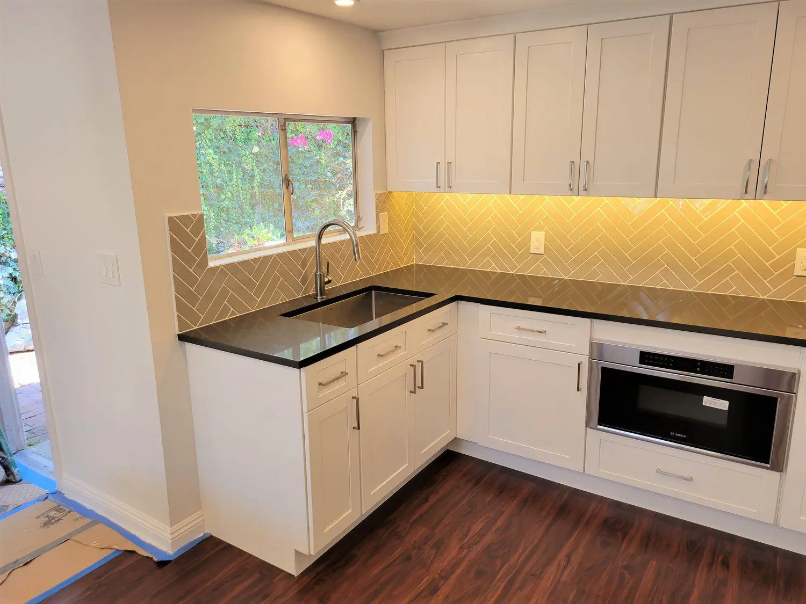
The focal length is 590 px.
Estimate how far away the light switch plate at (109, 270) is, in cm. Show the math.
Edge pixels: (108, 253), (111, 285)
True span ≈ 12.3 cm
Span in the image = sqrt((111 - 108)^2 + (285 - 253)^2) = 32 px
Distance = focal length * true span / span in the image = 590 * 12.3 / 32 = 226.8 cm
